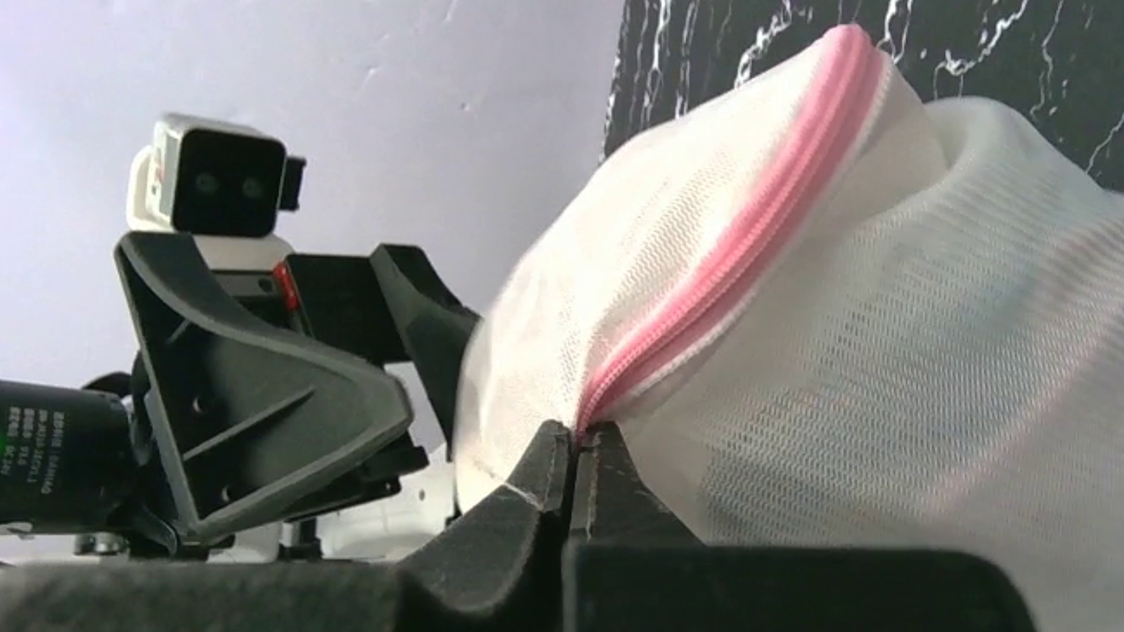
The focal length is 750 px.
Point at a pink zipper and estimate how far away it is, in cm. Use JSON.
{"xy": [839, 104], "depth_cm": 13.5}
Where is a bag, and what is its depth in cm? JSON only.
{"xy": [910, 343], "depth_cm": 14.3}
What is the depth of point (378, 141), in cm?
64.7
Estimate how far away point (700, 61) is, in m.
0.51
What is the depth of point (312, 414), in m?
0.21
